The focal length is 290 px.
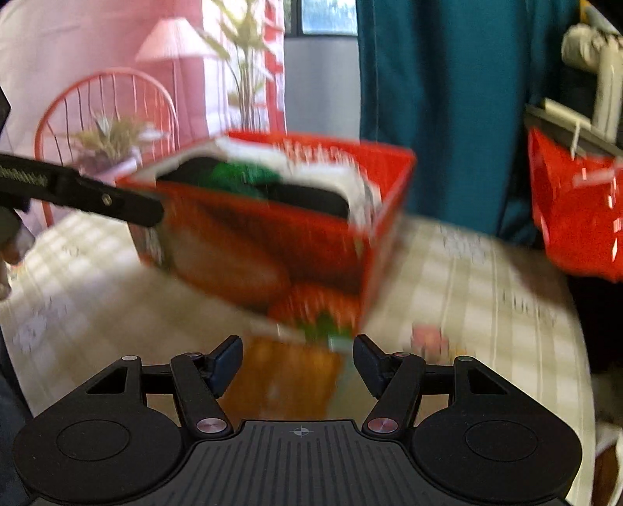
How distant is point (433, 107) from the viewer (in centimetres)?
37.1

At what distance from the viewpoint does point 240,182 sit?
0.28 m

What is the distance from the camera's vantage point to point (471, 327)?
27.3cm

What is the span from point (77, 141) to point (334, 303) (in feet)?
2.18

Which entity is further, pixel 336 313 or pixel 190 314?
pixel 190 314

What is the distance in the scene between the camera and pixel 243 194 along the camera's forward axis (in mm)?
261

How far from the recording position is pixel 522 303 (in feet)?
0.96

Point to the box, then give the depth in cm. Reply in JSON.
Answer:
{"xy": [273, 249], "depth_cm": 22.5}

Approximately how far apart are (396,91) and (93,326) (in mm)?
554

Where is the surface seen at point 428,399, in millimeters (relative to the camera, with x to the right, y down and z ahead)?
(104, 102, 201)

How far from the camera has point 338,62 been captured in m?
1.59

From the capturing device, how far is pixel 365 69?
0.39 meters

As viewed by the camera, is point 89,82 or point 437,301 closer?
point 437,301

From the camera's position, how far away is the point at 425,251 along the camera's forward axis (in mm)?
387

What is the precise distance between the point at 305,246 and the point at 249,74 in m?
0.91

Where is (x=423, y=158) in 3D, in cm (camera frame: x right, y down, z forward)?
(21.6, -19.7, 44.1)

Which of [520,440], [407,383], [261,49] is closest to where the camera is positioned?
[520,440]

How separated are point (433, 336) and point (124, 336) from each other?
32.3 centimetres
